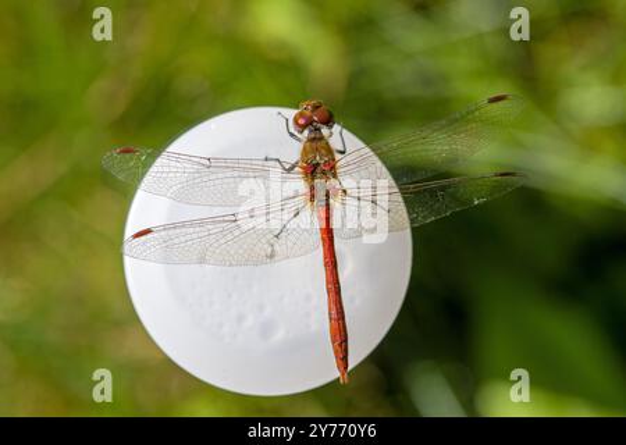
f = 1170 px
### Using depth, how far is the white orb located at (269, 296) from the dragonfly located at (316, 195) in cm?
1.9 cm

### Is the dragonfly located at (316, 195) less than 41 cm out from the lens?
yes

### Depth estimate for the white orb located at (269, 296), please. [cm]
15.9 cm

